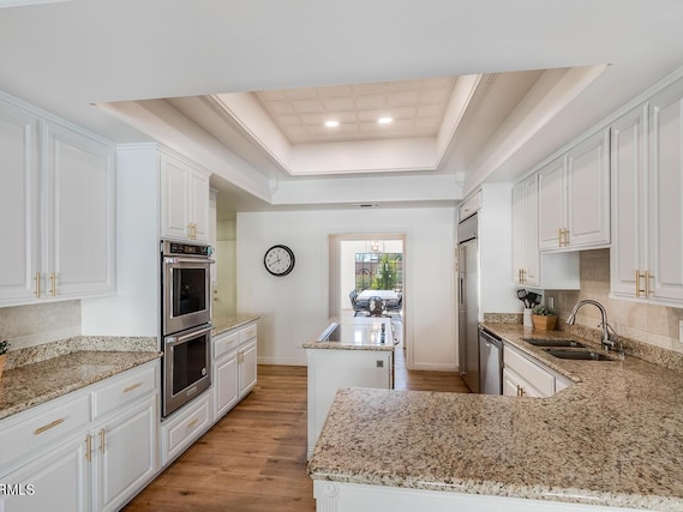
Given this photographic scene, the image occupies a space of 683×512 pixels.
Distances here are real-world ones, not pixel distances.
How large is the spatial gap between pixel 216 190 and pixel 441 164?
2.40 metres

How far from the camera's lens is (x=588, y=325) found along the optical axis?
2.94 m

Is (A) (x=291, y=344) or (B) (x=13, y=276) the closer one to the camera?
(B) (x=13, y=276)

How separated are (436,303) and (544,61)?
3.95 m

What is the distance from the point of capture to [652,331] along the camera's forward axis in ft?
7.37

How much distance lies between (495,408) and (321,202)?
145 inches

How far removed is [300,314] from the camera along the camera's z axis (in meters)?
5.49

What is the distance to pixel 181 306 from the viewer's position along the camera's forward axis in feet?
9.02

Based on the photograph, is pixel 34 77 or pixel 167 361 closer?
pixel 34 77

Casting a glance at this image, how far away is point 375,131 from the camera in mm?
4001

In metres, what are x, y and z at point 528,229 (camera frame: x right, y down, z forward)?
(1.63, -0.23, 3.29)

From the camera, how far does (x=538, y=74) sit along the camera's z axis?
2328 millimetres

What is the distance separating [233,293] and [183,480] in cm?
357

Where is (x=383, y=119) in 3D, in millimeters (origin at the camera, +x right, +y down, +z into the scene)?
(408, -1339, 3656)

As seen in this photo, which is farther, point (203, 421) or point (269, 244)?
point (269, 244)

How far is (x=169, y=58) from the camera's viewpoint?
4.99 ft

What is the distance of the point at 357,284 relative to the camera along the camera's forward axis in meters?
12.9

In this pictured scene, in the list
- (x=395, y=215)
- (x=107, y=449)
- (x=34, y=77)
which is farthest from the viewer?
(x=395, y=215)

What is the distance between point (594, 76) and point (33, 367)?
3.28 metres

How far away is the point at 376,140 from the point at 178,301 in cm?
282

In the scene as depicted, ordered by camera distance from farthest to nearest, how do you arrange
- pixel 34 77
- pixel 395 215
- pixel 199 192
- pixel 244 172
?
pixel 395 215 → pixel 244 172 → pixel 199 192 → pixel 34 77

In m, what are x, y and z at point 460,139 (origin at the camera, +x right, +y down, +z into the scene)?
(1.03, -1.01, 3.26)

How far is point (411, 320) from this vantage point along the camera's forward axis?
5.26 metres
